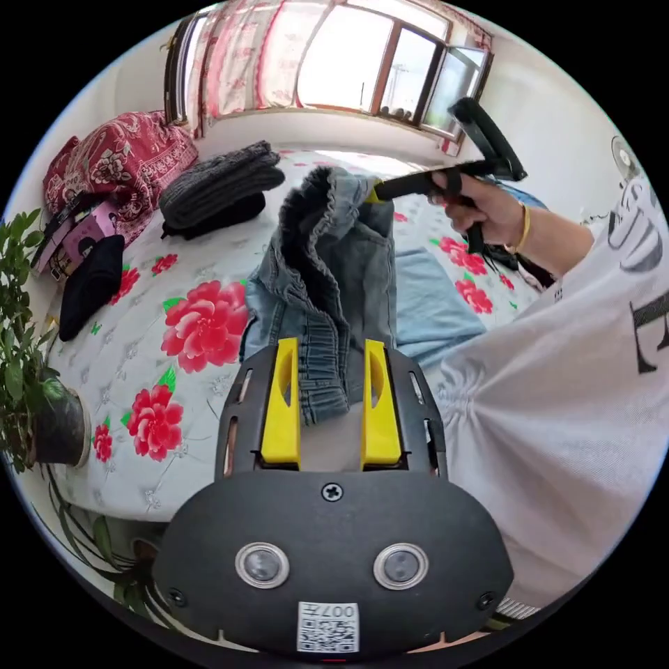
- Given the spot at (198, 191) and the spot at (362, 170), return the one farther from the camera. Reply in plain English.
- The spot at (362, 170) sits farther back.
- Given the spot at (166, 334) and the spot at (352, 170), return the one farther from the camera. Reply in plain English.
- The spot at (352, 170) sits farther back.
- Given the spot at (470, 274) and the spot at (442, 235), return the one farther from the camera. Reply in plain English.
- The spot at (442, 235) sits farther back.
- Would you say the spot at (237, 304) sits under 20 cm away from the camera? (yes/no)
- no
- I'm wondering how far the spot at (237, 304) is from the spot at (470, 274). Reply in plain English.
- ~65.3 cm
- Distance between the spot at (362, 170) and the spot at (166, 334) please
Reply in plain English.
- 128.9 cm or so.
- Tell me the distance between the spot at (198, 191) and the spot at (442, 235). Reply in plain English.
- It's about 79.8 cm.
